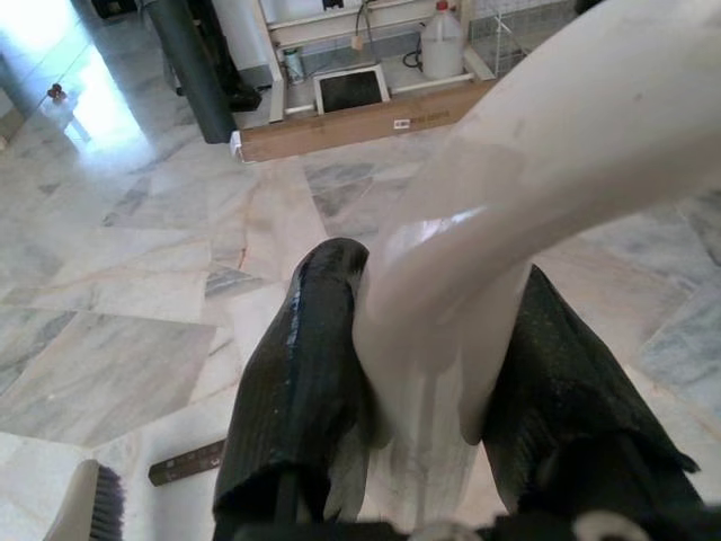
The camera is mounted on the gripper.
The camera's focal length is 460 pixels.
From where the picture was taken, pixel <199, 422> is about 35 inches away.
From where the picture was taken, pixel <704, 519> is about 3 inches away.
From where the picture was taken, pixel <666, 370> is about 33 inches away.
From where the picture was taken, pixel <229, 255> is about 47 inches away.
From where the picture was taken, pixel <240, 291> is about 43 inches away.
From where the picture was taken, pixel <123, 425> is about 35 inches away.
